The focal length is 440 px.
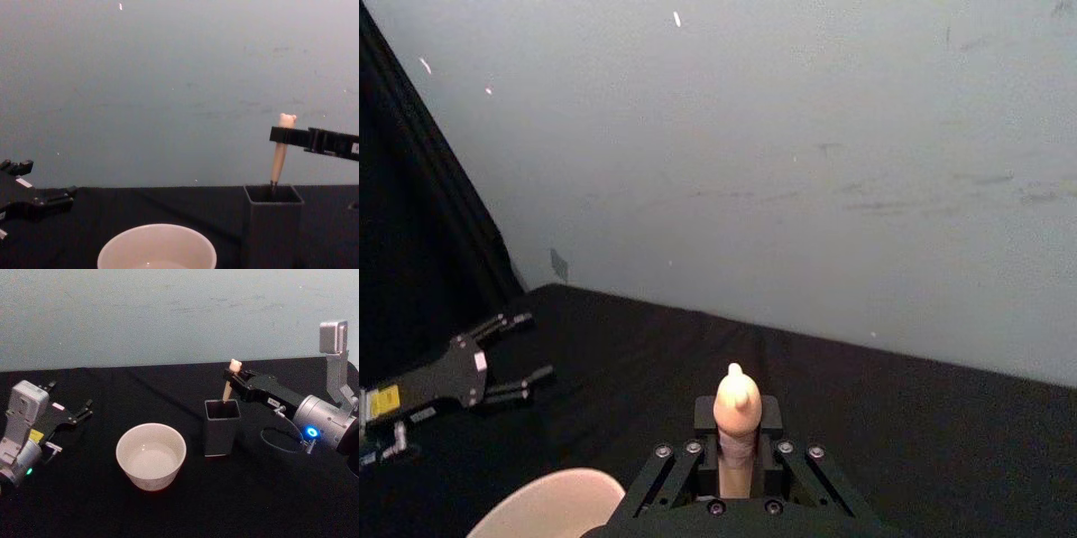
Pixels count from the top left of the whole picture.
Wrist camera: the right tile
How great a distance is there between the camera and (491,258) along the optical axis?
3.138 ft

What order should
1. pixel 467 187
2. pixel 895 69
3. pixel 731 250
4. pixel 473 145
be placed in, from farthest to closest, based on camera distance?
pixel 467 187
pixel 473 145
pixel 731 250
pixel 895 69

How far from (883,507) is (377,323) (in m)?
0.930

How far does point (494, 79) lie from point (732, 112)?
1.445ft

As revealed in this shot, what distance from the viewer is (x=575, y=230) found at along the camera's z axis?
0.746 meters

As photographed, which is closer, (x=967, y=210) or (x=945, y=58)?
(x=945, y=58)

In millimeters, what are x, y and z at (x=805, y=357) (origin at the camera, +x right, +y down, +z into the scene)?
(98, 95, 480)

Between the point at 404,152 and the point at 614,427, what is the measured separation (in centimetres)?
73.3

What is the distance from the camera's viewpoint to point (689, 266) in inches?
23.90

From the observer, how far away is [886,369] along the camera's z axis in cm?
43.1

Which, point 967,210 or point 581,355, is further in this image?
point 581,355

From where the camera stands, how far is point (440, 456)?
1.646ft

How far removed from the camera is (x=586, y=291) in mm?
813

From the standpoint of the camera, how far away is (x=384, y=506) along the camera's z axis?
0.451 m

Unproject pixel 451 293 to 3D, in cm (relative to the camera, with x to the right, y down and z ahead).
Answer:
(-56.4, 5.1, 93.6)

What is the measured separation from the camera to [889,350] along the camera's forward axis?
451 millimetres

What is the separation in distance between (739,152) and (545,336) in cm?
45.4

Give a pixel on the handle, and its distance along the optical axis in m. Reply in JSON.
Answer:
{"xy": [739, 417], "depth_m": 0.139}
